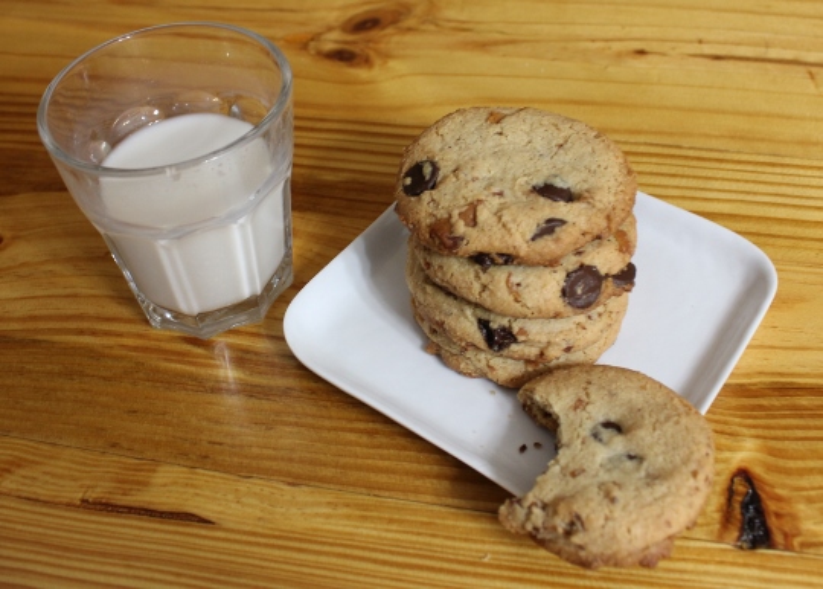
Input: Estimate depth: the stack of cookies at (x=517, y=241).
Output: Its depth is about 406 millimeters.
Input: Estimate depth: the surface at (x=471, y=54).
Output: Its depth is about 586 millimeters.
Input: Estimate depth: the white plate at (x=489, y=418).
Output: Its depth is about 431 millimeters.
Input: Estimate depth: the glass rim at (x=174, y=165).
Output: Its depth is about 415 millimeters.
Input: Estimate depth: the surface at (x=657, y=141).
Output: Its depth is about 534 millimeters.
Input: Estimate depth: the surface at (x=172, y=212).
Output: Its depth is about 431 millimeters.
